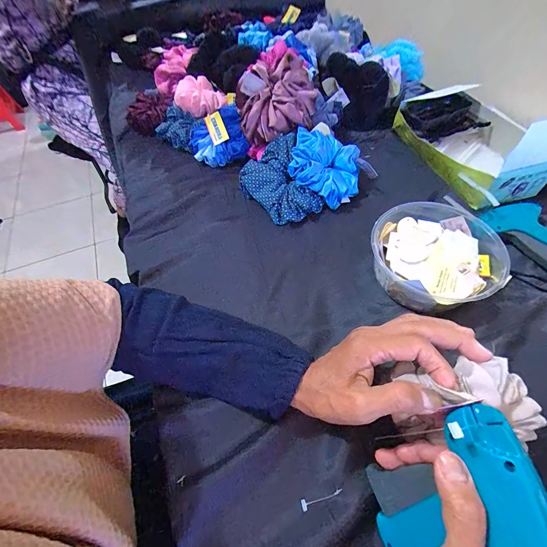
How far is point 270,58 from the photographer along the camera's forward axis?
58.8 centimetres

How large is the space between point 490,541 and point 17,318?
33.7 cm

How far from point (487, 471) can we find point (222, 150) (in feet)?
1.738

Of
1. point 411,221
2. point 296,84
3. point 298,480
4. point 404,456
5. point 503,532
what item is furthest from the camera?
point 296,84

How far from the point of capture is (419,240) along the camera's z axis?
0.354 metres

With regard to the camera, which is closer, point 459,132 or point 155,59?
point 459,132

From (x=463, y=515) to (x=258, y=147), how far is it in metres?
0.520

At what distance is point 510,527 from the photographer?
0.161 metres

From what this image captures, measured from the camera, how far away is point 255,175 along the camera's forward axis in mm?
445

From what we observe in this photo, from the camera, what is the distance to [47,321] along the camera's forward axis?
22.4 centimetres

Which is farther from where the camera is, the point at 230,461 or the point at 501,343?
the point at 501,343

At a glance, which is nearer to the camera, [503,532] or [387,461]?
[503,532]

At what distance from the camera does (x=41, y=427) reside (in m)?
0.211

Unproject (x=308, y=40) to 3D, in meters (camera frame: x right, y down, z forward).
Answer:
(0.074, -0.491, 0.601)

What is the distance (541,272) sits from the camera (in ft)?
1.222

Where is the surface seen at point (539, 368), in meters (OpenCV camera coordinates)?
(0.286, 0.102, 0.307)

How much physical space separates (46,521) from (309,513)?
190 mm

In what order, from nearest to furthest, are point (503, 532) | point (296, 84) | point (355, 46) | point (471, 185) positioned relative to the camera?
point (503, 532) → point (471, 185) → point (296, 84) → point (355, 46)

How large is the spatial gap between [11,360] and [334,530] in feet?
0.917

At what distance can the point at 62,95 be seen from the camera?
38.50 inches

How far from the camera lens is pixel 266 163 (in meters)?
0.453

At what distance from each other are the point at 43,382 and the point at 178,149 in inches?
18.85

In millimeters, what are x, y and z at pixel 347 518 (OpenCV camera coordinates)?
(62, 204, 238)
